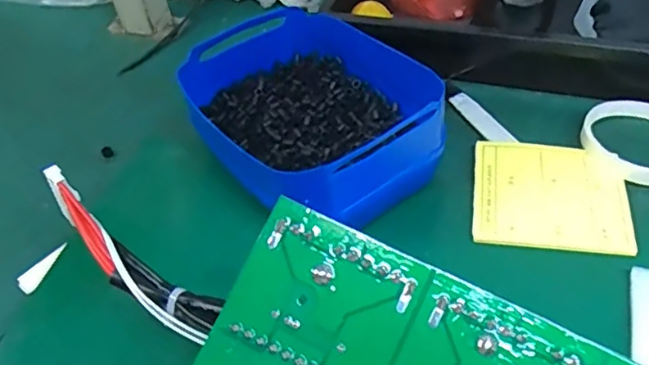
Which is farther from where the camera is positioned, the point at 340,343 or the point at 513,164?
the point at 513,164

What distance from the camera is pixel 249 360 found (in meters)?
0.202

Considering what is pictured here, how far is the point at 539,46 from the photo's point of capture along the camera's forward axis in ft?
1.618

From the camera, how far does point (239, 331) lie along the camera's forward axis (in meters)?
0.205

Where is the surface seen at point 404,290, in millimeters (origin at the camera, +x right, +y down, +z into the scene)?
(28, 37, 203)

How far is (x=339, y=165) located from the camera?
0.366 m

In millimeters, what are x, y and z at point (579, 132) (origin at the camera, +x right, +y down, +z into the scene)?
(206, -41, 472)

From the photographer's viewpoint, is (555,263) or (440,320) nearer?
(440,320)

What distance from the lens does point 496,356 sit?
0.637 feet

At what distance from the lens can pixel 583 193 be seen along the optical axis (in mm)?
425

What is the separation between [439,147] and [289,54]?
0.189 metres

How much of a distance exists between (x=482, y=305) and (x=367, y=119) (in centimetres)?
30.2

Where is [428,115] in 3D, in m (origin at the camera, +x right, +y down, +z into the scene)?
(0.070, -0.045, 0.399)

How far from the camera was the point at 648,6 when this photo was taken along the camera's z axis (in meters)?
0.499

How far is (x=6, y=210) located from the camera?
0.493 metres

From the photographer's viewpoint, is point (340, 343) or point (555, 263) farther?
point (555, 263)

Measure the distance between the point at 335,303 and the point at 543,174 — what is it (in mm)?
288

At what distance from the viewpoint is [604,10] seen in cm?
53.0

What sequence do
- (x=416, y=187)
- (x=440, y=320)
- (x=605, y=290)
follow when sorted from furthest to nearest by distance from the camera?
(x=416, y=187), (x=605, y=290), (x=440, y=320)

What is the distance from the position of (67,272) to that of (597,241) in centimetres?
37.4

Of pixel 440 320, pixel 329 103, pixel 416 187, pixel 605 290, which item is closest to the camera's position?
pixel 440 320

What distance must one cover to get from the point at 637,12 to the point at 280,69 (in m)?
0.315

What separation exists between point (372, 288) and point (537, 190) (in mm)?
269
